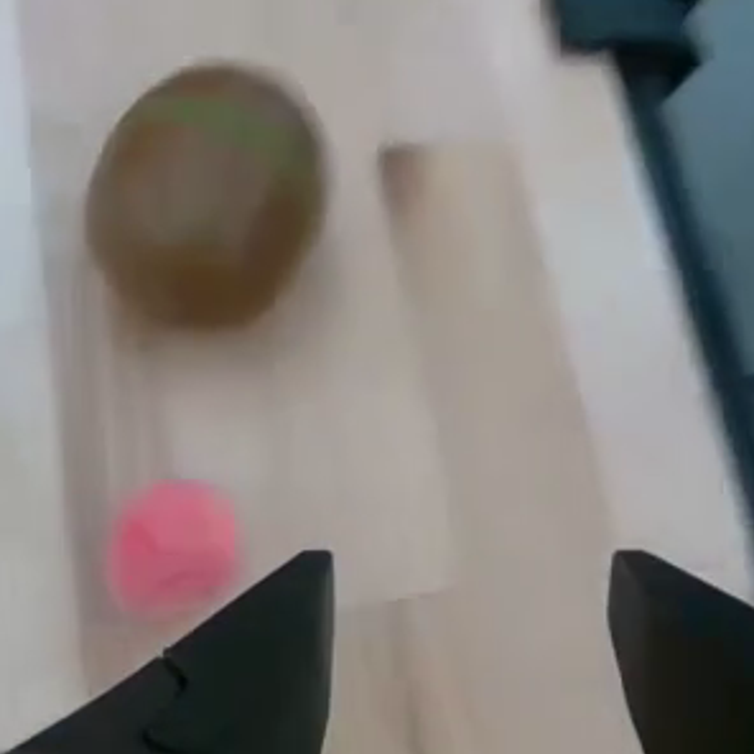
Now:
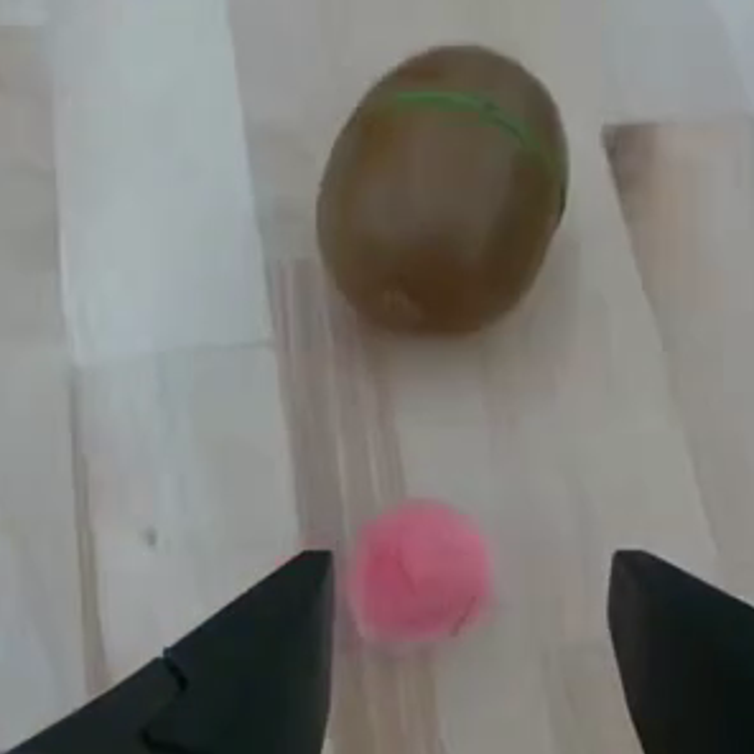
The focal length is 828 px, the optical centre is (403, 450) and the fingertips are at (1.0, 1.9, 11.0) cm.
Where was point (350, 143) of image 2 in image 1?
[119, 148]
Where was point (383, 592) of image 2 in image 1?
[140, 564]
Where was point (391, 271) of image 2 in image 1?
[155, 269]
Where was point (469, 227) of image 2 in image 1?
[230, 235]
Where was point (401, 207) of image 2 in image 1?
[166, 210]
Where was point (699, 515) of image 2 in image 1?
[437, 500]
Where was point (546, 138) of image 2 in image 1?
[299, 156]
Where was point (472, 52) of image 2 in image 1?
[238, 75]
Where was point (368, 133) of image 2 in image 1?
[136, 141]
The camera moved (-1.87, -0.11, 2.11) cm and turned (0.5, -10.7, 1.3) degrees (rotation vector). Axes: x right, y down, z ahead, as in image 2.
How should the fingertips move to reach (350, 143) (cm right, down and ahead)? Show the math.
In image 1: (119, 148)
Lens distortion: small
Without the rotation = (119, 148) rotated by (-0.5, 10.7, -1.3) degrees = (278, 174)
Parallax in x = 278 - 350 = -72 px
Pixels from centre = 278 - 403 = -125 px
Depth = (focal length * move right - pixels from centre * move ahead) / parallax = (828 * (-1.87) - (-125) * 2.11) / (-72) = (-1548.36 - (-263.75)) / (-72) = -1284.61 / (-72) = 17.8 cm
Right of the camera = (x - centre x) * depth / focal length = (350 - 403) * 17.8 / 828 = -1.1 cm
Down from the camera = (y - centre y) * depth / focal length = (143 - 450) * 17.8 / 828 = -6.6 cm
Offset = (right, down, depth) - fingertips = (-1.1, -6.6, 17.8) - (1.0, 1.9, 11.0) = (-2.1, -8.5, 6.8) cm
Would the fingertips close on that exact spot? no
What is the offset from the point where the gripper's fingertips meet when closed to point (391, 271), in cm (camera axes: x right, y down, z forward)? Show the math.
In image 1: (155, 269)
Lens distortion: small
Without the rotation = (155, 269) rotated by (-0.5, 10.7, -1.3) degrees = (313, 287)
Parallax in x = 313 - 391 = -78 px
Pixels from centre = 313 - 403 = -90 px
Depth = (focal length * move right - pixels from centre * move ahead) / parallax = (828 * (-1.87) - (-90) * 2.11) / (-78) = (-1548.36 - (-189.9)) / (-78) = -1358.46 / (-78) = 17.4 cm
Right of the camera = (x - centre x) * depth / focal length = (391 - 403) * 17.4 / 828 = -0.3 cm
Down from the camera = (y - centre y) * depth / focal length = (271 - 450) * 17.4 / 828 = -3.8 cm
Offset = (right, down, depth) - fingertips = (-0.3, -3.8, 17.4) - (1.0, 1.9, 11.0) = (-1.3, -5.7, 6.4) cm
Would the fingertips close on that exact spot? no
